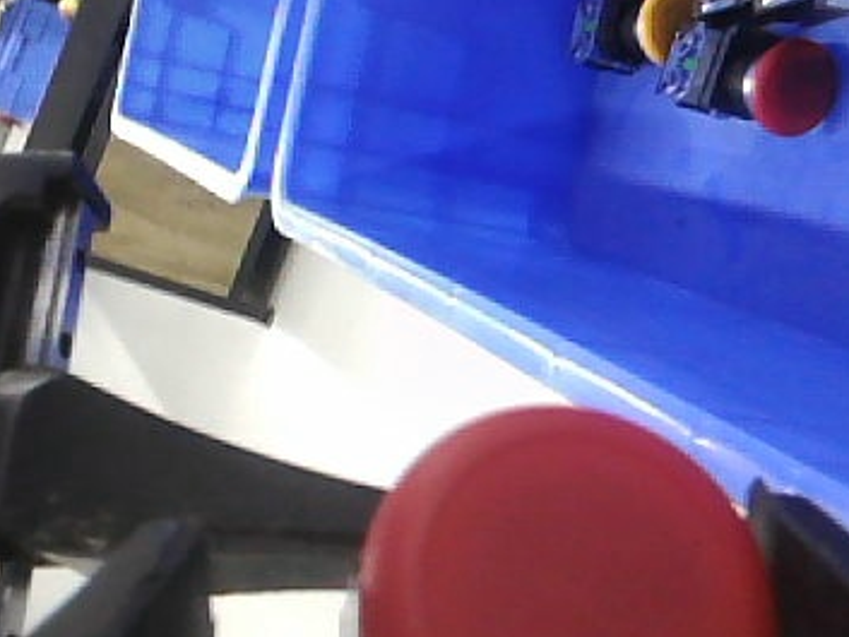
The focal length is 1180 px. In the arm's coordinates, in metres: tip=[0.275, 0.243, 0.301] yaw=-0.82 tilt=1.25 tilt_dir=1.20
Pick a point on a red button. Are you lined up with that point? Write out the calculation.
Red button: at (571, 630)
Where the gripper would land if lowered vertically: (480, 597)
Gap right in the picture: about 0.015 m
Gap up in the picture: about -0.009 m
Picture right, in the arm's axes = (cos(yaw), sin(yaw)) = (cos(-0.82), sin(-0.82)) = (0.682, -0.731)
Picture up, in the arm's axes = (-sin(yaw), cos(yaw)) = (0.731, 0.682)
Move = gap right * picture right + gap up * picture up = 0.015 * (0.682, -0.731) + (-0.009) * (0.731, 0.682) = (0.004, -0.017) m
New position = tip + move = (0.275, 0.243) + (0.004, -0.017) = (0.279, 0.226) m
Length of the move = sqrt(0.004^2 + (-0.017)^2) = 0.017 m
Lined up (within 0.02 m)? 0.017 < 0.02, so yes
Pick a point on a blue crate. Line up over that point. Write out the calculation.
Blue crate: at (722, 282)
Where the gripper would land if lowered vertically: (480, 597)
Gap right in the picture: about -0.170 m (measured parallel to the ground, though from here the point appears right of the landing spot)
Gap up in the picture: about 0.263 m
Picture right, in the arm's axes = (cos(yaw), sin(yaw)) = (cos(-0.82), sin(-0.82)) = (0.682, -0.731)
Picture up, in the arm's axes = (-sin(yaw), cos(yaw)) = (0.731, 0.682)
Move = gap right * picture right + gap up * picture up = -0.170 * (0.682, -0.731) + 0.263 * (0.731, 0.682) = (0.076, 0.304) m
New position = tip + move = (0.275, 0.243) + (0.076, 0.304) = (0.351, 0.547) m
Length of the move = sqrt(0.076^2 + 0.304^2) = 0.313 m
Lined up before the move (within 0.02 m)? 0.313 >= 0.02, so no
